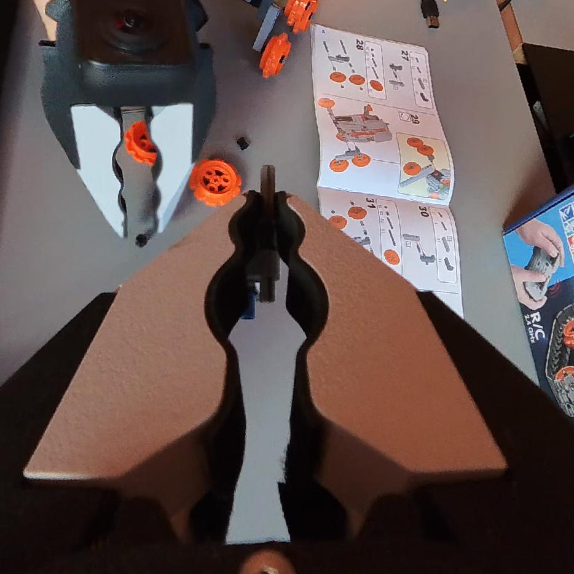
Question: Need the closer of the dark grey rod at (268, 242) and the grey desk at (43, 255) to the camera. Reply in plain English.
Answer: The dark grey rod is nearer.

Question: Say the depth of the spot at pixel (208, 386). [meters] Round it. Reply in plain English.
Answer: Approximately 0.08 m.

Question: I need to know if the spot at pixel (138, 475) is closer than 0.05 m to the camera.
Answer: no

